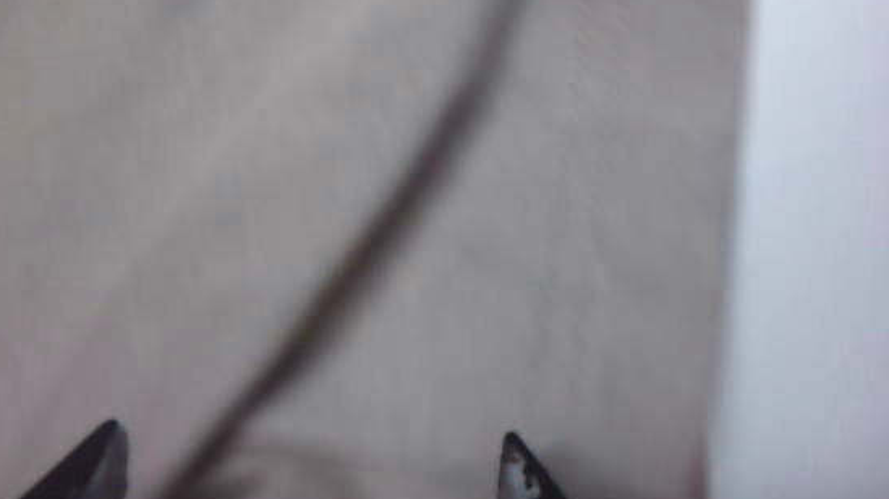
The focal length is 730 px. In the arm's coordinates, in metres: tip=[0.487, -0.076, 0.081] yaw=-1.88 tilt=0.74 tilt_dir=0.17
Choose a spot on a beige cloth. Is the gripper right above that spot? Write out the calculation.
Beige cloth: pixel (238, 54)
Spot straight below the gripper: (407, 391)
Offset right in the picture ≈ -0.039 m
Offset up in the picture ≈ 0.062 m
Picture right, in the arm's axes = (cos(yaw), sin(yaw)) = (cos(-1.88), sin(-1.88)) = (-0.304, -0.953)
Picture up, in the arm's axes = (-sin(yaw), cos(yaw)) = (0.953, -0.304)
Move = offset right × picture right + offset up × picture up = -0.039 × (-0.304, -0.953) + 0.062 × (0.953, -0.304) = (0.071, 0.018) m
Target = tip + move = (0.487, -0.076) + (0.071, 0.018) = (0.558, -0.058) m
Distance to move = √(0.071² + 0.018²) = 0.073 m
Lined up (within 0.02 m)? 0.073 ≥ 0.02, so no
